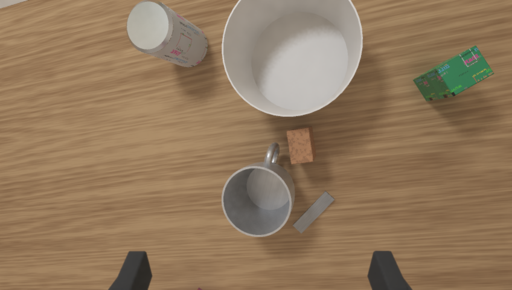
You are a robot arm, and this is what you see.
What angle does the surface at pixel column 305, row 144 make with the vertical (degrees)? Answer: Approx. 90°
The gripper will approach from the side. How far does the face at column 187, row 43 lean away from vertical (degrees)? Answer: Approx. 0°
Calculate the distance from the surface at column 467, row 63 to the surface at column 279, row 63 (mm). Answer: Approx. 240 mm
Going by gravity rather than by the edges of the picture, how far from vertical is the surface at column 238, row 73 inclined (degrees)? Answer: Approx. 5°
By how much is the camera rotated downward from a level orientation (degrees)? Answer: Approx. 76°
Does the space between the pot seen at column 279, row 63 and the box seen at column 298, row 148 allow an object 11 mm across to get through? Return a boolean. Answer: True
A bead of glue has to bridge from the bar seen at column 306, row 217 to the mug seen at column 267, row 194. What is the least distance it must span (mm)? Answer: Approx. 28 mm
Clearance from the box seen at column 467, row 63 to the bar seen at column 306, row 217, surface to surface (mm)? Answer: Approx. 188 mm
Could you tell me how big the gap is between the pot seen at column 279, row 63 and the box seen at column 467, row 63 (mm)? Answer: Approx. 80 mm
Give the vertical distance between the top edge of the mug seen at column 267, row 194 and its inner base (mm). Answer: Approx. 90 mm
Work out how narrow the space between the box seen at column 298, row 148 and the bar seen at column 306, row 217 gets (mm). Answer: Approx. 56 mm
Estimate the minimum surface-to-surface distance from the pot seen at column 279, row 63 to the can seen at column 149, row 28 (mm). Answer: Approx. 63 mm
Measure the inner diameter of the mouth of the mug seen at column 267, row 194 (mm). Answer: Approx. 88 mm
